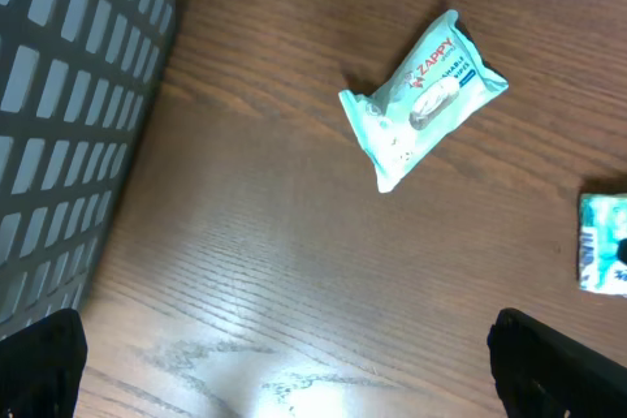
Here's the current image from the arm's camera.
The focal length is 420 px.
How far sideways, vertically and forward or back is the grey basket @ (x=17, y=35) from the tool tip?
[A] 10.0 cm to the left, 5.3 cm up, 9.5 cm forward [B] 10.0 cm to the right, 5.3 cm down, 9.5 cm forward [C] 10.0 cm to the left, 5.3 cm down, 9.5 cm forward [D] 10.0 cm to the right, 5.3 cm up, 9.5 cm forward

[A]

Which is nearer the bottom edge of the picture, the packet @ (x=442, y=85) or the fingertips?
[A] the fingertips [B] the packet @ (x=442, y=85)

[A]

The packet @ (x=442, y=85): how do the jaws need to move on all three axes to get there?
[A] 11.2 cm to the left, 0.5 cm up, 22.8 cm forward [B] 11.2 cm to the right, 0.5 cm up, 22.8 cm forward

[B]

